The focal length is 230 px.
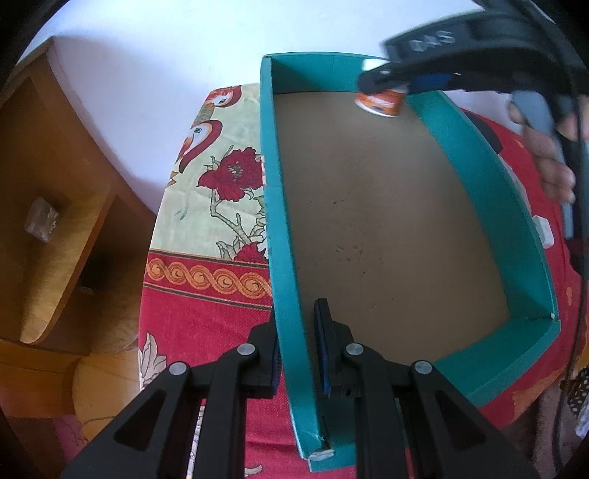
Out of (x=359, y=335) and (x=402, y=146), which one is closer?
(x=359, y=335)

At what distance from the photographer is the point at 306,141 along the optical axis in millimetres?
187

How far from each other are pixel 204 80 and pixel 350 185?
0.875 ft

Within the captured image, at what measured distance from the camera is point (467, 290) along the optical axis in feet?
0.431

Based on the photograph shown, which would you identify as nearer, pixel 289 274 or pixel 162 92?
pixel 289 274

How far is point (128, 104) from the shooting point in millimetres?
249

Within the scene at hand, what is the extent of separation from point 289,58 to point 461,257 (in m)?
0.257

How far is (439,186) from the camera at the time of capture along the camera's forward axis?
0.164 m

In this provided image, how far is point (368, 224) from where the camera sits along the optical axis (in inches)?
6.05

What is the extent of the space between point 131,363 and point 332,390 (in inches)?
34.44

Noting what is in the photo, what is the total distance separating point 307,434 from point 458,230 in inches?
7.22

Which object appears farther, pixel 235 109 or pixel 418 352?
pixel 235 109

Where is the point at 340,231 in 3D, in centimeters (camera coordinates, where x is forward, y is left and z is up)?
(15.2, -3.8, 1.7)

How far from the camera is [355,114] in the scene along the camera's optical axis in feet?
0.660

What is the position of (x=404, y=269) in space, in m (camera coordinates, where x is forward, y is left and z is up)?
(0.141, -0.081, -0.009)

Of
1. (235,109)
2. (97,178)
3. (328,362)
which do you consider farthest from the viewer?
(97,178)

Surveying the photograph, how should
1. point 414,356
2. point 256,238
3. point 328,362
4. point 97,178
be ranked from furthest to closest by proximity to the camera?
1. point 97,178
2. point 256,238
3. point 414,356
4. point 328,362

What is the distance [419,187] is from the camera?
0.163m

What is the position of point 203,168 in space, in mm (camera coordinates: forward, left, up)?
(204, 80, 86)

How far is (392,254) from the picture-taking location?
14.5cm

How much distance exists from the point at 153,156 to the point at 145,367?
15.87 inches

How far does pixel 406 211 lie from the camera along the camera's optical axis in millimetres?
156

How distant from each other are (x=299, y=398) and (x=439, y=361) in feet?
0.356
